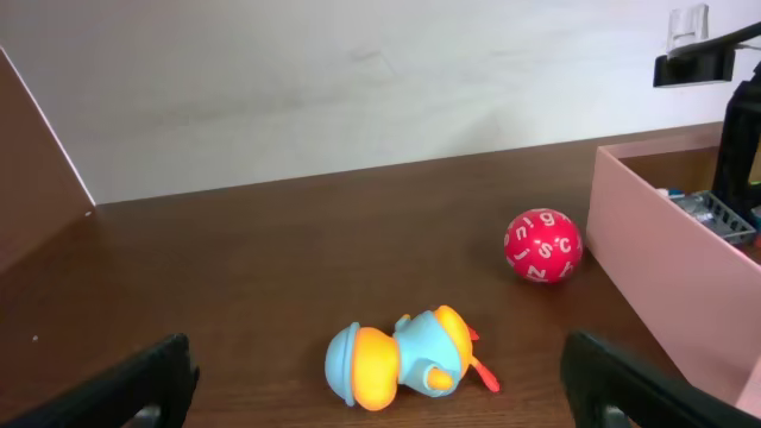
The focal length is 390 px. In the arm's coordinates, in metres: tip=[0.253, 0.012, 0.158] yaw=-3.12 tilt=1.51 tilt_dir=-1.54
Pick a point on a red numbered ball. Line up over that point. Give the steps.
Red numbered ball: pixel (542, 238)
Where the gripper would land: below the image
Gap right in the image ≈ 0.117 m
Gap up in the image ≈ 0.203 m
Image right, in the arm's axes = (cos(yaw), sin(yaw)) = (cos(-3.12), sin(-3.12)) = (-1.000, -0.022)
Image up, in the arm's axes = (-sin(yaw), cos(yaw)) = (0.022, -1.000)
Move = gap right × image right + gap up × image up = 0.117 × (-1.000, -0.022) + 0.203 × (0.022, -1.000) = (-0.113, -0.206) m
Target = tip + move = (0.253, 0.012) + (-0.113, -0.206) = (0.140, -0.194) m
Length of the move = √((-0.113)² + (-0.206)²) = 0.235 m
Lined up to begin with (within 0.02 m)? 0.235 ≥ 0.02, so no
